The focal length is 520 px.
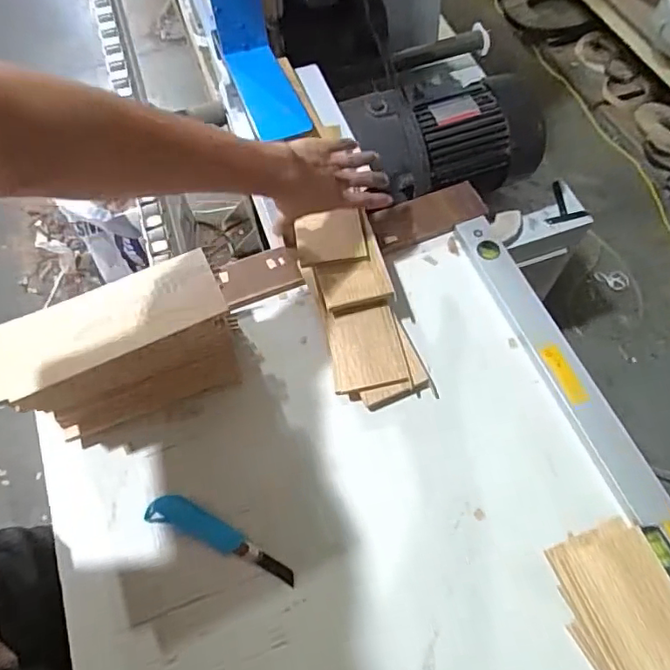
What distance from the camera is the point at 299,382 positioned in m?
0.72

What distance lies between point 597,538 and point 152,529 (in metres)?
0.51

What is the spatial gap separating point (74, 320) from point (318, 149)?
13.47 inches

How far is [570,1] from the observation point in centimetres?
221.9

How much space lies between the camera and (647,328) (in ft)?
5.30

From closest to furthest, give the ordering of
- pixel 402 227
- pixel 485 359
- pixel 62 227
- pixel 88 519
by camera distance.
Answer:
1. pixel 88 519
2. pixel 485 359
3. pixel 402 227
4. pixel 62 227

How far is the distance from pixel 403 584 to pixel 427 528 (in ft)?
0.23

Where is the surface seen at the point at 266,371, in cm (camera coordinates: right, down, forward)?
(-9.5, 5.0, 72.9)

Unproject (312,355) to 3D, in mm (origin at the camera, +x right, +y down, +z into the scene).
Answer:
(-31, 29, 739)

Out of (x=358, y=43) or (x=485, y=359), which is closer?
(x=485, y=359)

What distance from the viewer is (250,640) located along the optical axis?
586 millimetres

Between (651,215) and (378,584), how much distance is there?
1812 millimetres

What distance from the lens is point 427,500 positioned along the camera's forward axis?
64.8cm

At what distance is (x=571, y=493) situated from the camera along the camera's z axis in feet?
2.01

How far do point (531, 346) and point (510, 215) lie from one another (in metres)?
0.51

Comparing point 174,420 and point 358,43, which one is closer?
point 174,420

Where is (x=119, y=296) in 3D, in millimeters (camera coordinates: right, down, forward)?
(-240, -43, 582)

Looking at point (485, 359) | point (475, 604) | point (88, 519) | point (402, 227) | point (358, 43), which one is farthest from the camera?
point (358, 43)

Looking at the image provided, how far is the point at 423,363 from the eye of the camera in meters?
0.71

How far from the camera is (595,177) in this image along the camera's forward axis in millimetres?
1932

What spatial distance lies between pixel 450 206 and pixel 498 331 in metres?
0.22

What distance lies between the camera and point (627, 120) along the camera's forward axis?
1.84 metres

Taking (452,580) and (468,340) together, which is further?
(468,340)
